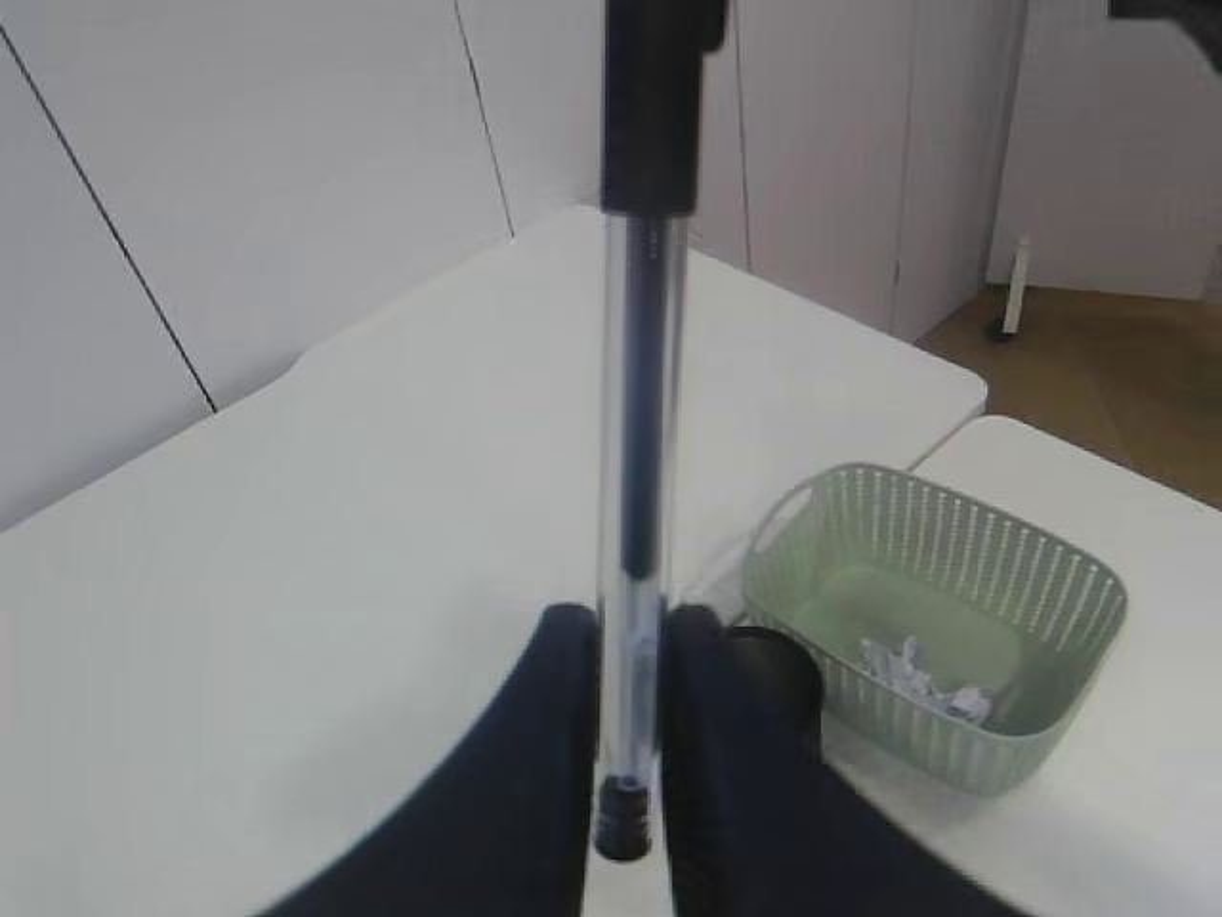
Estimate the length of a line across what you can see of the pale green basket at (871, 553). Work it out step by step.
True span ≈ 17.1 cm
Opposite edges: (858, 731), (980, 503)
Span in pixels = √((980 − 858)² + (731 − 503)²) = 259 px
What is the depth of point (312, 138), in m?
0.933
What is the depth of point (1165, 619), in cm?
64.2
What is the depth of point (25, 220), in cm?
80.0
